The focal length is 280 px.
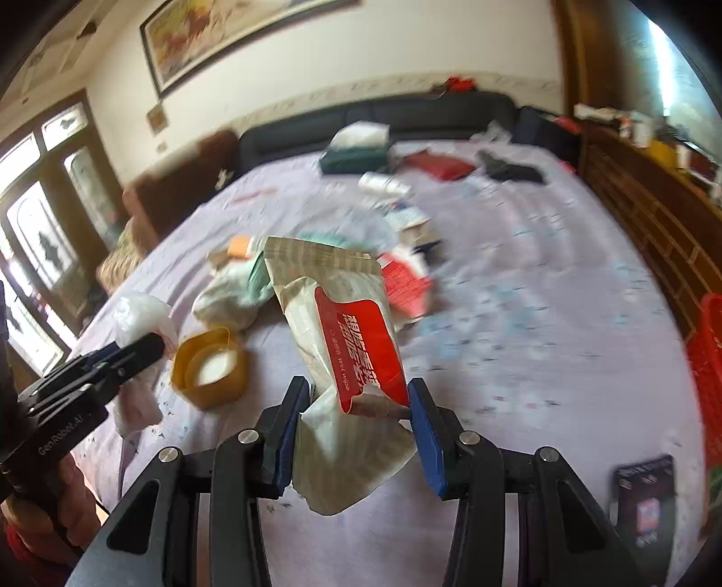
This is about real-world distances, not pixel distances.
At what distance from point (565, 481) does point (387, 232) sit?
318 millimetres

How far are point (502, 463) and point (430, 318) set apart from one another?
169 millimetres

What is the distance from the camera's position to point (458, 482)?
6.1cm

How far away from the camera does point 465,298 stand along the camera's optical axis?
0.23m

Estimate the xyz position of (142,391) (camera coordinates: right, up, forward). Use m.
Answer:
(-0.135, -0.050, 0.131)

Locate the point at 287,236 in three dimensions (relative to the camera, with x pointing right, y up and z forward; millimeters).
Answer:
(-98, 108, 379)

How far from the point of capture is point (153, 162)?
2016 mm

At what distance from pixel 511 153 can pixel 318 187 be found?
443 mm

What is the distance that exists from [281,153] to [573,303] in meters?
1.80

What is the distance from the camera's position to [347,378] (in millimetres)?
99

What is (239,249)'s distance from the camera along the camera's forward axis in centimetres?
32.3

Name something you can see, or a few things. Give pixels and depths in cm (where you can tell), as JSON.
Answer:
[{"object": "yellow tub", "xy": [210, 365], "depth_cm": 23.6}, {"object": "dark phone", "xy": [645, 496]}, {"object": "beige wet-wipe packet", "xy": [343, 325], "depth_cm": 11.3}]

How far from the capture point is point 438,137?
119.9cm

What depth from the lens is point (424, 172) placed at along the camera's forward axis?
1.488ft

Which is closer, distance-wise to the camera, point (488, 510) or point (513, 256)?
point (488, 510)

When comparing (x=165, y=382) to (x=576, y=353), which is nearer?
(x=576, y=353)

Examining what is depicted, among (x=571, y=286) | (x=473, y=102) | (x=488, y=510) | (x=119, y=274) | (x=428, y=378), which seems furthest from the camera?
(x=119, y=274)

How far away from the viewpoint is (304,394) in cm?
10.5
